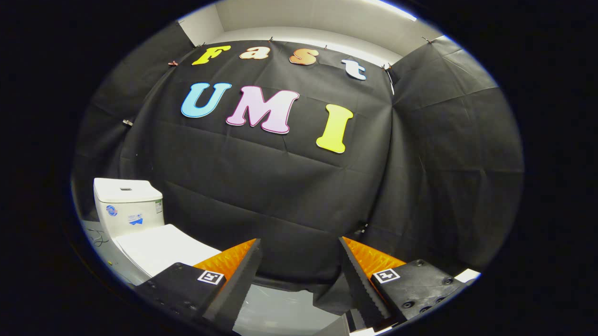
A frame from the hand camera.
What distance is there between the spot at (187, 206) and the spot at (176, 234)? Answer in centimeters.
29.6

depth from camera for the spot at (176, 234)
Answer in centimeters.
41.6

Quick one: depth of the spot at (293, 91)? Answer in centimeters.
82.6

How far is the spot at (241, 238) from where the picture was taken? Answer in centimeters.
68.6

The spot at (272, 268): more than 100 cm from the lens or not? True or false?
false

